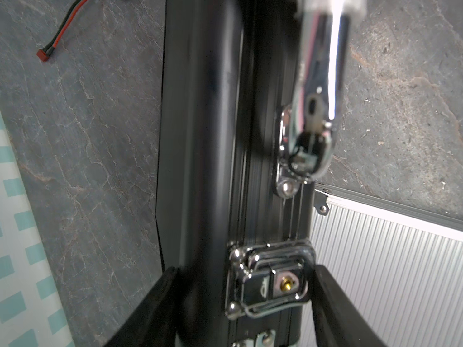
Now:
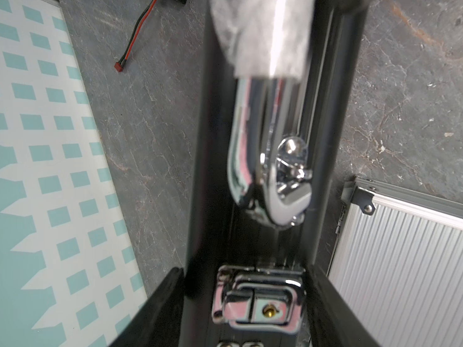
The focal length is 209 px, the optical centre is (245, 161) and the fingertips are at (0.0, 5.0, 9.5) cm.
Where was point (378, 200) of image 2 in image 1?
[331, 201]
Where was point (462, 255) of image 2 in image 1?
[398, 246]
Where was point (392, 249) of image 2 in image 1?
[344, 245]
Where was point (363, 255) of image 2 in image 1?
[319, 254]
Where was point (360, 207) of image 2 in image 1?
[316, 208]
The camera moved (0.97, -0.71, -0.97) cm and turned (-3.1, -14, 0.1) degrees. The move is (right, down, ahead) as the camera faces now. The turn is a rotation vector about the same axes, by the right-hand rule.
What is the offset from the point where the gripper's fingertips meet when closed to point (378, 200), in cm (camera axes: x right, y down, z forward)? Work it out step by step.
Same point in image 1: (331, 201)
Lens distortion: small
Corrected for the turn = (331, 201) rotated by (3.1, 14, -0.1) degrees = (398, 194)
Parallax in x = 398 - 378 = 20 px
Pixels from centre = 398 - 245 = 153 px
Depth = (focal length * move right - pixels from centre * move ahead) / parallax = (209 * 0.97 - 153 * (-0.97)) / 20 = (202.73 - (-148.41)) / 20 = 351.14 / 20 = 17.6 cm
Right of the camera ~ 11.1 cm
Down from the camera ~ 3.1 cm
From the fingertips = (right, down, depth) - fingertips = (11.1, 3.1, 17.6) - (0.0, 5.0, 9.5) = (11.1, -1.9, 8.1) cm
Between the fingers? no
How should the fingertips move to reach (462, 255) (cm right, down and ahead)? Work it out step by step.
Same point in image 1: (398, 246)
Lens distortion: small
Corrected for the turn = (398, 246) rotated by (3.1, 14, -0.1) degrees = (490, 252)
Parallax in x = 490 - 462 = 28 px
Pixels from centre = 490 - 245 = 245 px
Depth = (focal length * move right - pixels from centre * move ahead) / parallax = (209 * 0.97 - 245 * (-0.97)) / 28 = (202.73 - (-237.65)) / 28 = 440.38 / 28 = 15.7 cm
Right of the camera ~ 16.3 cm
Down from the camera ~ 6.7 cm
From the fingertips = (right, down, depth) - fingertips = (16.3, 6.7, 15.7) - (0.0, 5.0, 9.5) = (16.3, 1.7, 6.2) cm
Between the fingers? no
